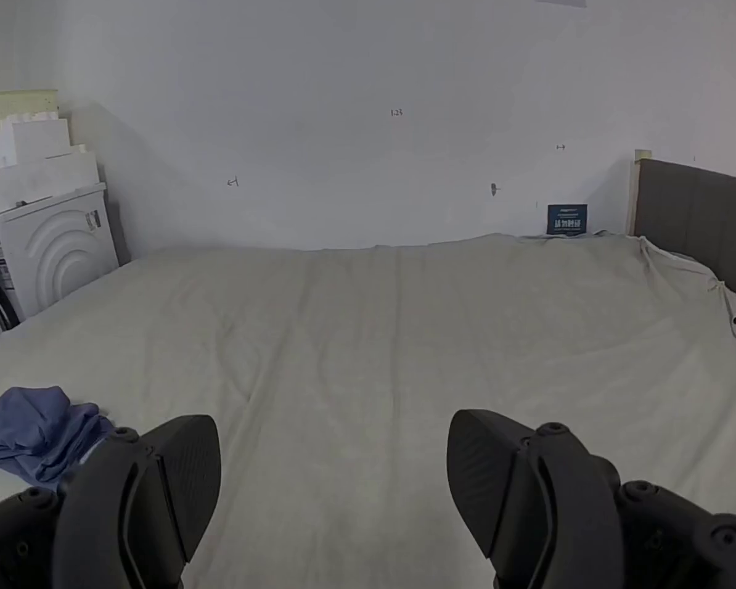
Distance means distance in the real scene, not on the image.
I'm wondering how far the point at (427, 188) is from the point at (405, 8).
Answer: Somewhere around 66.3 cm.
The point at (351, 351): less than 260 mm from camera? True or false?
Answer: False
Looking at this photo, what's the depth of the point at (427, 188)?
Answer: The depth is 121.3 cm.
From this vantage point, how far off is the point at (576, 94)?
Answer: Depth: 101.7 cm.
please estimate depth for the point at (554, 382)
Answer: Close to 50.5 cm.
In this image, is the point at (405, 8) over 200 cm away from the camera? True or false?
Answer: False
